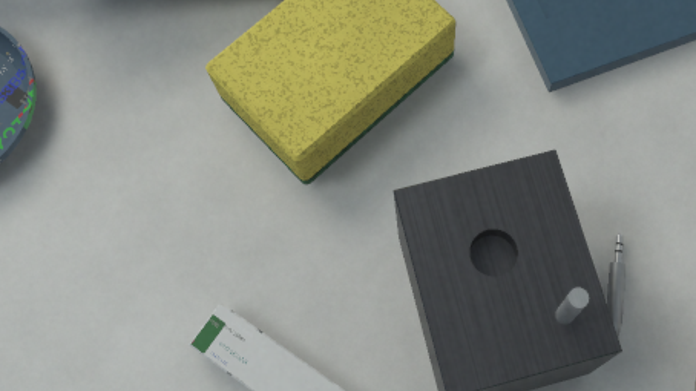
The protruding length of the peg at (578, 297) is 3.6 centimetres.
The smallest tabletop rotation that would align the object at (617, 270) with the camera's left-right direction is 81 deg.
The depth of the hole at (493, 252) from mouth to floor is 1.1 centimetres.
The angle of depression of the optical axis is 73 deg.
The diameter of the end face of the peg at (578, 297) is 0.7 centimetres.
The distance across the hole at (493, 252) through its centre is 1.9 centimetres.
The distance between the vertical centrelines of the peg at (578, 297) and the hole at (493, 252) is 3.5 centimetres.
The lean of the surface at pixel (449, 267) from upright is 90 deg.
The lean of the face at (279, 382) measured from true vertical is 90 deg.
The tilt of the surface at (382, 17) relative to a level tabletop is 0 deg.
